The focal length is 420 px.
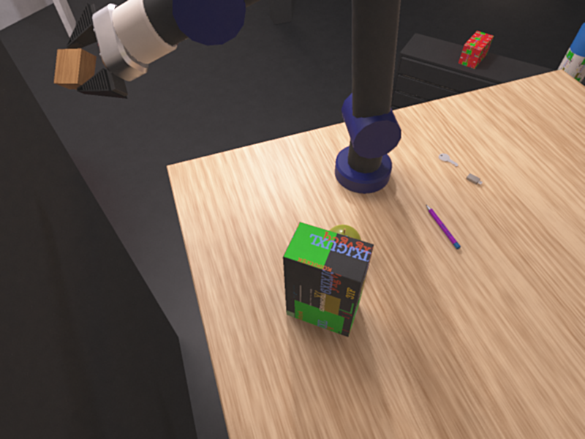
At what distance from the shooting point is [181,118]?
2.13 meters

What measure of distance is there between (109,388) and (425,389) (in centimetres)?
45.2

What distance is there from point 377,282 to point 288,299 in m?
0.16

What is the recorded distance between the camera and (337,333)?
1.998 ft

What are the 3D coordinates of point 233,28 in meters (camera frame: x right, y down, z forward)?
(-0.068, -0.221, 0.484)

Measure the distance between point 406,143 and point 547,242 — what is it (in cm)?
31.6

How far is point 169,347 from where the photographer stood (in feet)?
3.91

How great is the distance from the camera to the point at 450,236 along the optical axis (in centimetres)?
70.2

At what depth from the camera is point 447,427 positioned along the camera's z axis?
0.53 m

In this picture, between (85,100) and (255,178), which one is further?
(85,100)

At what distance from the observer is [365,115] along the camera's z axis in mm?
657

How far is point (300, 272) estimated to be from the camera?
51.2cm

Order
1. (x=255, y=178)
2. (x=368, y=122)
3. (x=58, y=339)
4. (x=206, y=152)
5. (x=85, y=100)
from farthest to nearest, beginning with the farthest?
(x=85, y=100) → (x=206, y=152) → (x=255, y=178) → (x=368, y=122) → (x=58, y=339)

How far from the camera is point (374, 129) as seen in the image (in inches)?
25.99

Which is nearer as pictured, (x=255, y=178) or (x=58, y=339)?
(x=58, y=339)

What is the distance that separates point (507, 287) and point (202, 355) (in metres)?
1.03

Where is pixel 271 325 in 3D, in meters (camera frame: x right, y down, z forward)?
(-0.031, 0.157, 0.619)

